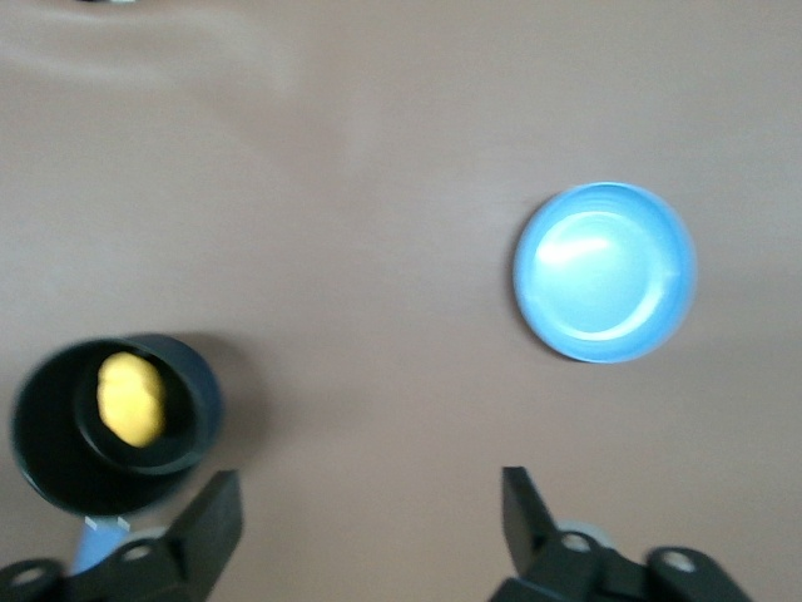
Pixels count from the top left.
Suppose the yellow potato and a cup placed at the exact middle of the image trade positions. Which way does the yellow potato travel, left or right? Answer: Right
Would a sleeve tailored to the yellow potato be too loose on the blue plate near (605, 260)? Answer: No
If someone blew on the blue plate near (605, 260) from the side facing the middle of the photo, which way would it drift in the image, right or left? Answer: Right
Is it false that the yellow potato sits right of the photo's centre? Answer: Yes
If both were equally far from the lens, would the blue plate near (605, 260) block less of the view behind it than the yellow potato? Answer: No
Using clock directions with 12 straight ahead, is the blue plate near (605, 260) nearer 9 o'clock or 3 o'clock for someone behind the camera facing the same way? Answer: 3 o'clock
